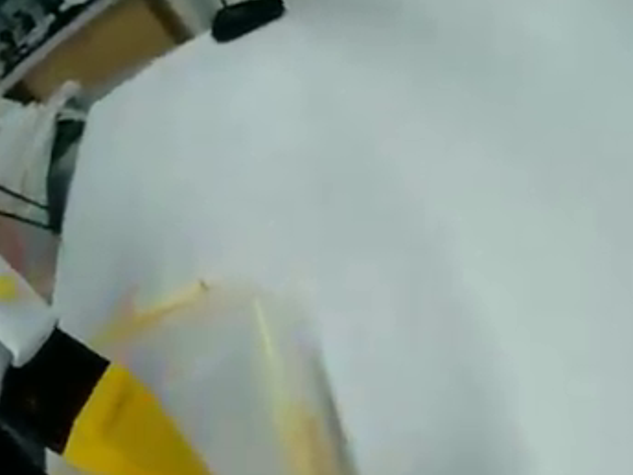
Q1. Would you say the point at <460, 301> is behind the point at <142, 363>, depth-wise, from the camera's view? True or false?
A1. false

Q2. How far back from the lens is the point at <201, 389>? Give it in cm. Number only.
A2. 20.9

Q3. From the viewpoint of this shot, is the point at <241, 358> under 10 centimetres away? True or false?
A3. false

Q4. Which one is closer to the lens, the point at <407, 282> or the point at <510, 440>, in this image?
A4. point at <510, 440>

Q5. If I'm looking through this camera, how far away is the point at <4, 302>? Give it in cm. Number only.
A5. 7.0

